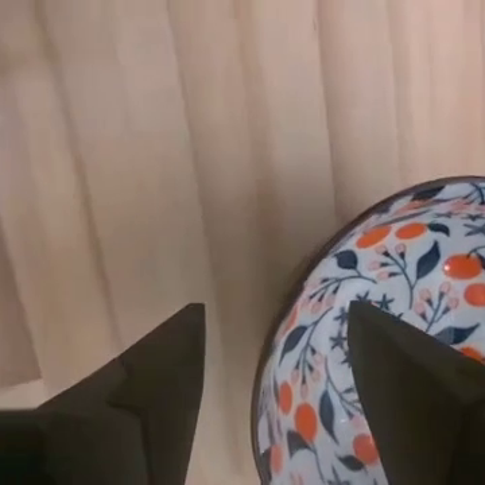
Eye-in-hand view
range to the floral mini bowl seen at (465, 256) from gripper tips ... 0.084 m
